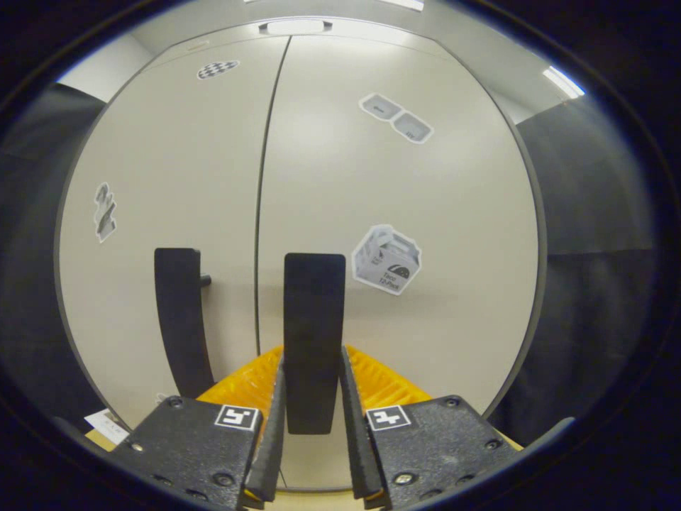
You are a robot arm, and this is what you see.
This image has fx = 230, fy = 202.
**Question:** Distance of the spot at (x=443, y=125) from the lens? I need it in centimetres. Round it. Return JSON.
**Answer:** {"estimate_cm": 16}

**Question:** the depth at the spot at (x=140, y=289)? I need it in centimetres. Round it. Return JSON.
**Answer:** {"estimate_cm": 13}

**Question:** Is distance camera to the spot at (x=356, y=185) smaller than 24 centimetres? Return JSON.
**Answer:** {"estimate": true}

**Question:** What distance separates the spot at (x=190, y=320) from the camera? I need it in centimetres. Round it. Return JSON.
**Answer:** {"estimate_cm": 9}

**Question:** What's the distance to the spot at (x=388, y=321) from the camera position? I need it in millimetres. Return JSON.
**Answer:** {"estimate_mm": 153}

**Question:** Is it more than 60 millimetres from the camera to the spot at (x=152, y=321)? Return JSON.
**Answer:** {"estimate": true}

